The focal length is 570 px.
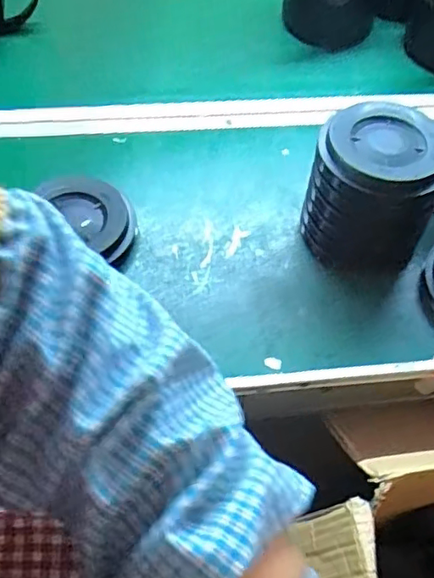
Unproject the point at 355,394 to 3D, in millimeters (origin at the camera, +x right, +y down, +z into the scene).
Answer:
(160, 122, 658)

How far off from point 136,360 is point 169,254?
0.337m

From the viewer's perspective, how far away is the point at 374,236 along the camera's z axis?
1.737ft

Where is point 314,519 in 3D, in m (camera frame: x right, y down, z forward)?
(0.088, 0.209, 0.519)

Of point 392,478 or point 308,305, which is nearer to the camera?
point 392,478

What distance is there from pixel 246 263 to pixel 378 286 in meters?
0.133

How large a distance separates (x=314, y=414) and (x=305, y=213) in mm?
235

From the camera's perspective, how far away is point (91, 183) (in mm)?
606

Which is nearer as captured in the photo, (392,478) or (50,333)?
(50,333)

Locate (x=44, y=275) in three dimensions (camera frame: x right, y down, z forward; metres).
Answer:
(-0.070, -0.006, 0.237)

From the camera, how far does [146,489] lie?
240 mm

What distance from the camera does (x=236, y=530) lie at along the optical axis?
0.227 metres

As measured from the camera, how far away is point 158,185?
0.646 m

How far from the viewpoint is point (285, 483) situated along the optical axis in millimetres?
255

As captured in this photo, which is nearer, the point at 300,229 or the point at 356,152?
the point at 356,152

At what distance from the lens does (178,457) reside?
0.242 meters

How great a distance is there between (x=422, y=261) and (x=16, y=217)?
45.4 cm

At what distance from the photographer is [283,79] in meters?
0.869

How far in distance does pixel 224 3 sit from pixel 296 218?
763 millimetres

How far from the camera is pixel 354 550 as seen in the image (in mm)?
475

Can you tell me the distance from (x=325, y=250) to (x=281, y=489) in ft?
1.195

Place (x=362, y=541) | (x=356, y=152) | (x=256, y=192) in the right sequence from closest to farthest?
(x=362, y=541)
(x=356, y=152)
(x=256, y=192)

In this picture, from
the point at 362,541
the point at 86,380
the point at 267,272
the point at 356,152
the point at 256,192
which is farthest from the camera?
the point at 256,192
